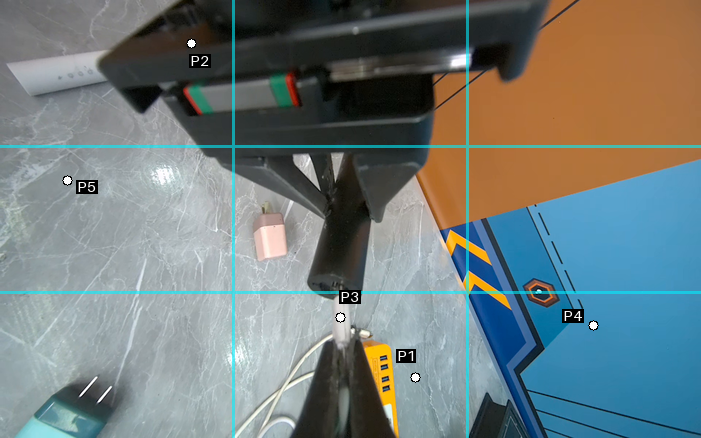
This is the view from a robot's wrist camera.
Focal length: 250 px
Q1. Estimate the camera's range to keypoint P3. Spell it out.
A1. Ninety-six millimetres

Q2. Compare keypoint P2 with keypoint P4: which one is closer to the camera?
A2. Keypoint P2

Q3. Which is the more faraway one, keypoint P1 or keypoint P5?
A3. Keypoint P1

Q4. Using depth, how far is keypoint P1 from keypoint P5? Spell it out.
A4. Four hundred sixty-three millimetres

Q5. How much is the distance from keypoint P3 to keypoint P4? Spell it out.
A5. Four hundred seventy-five millimetres

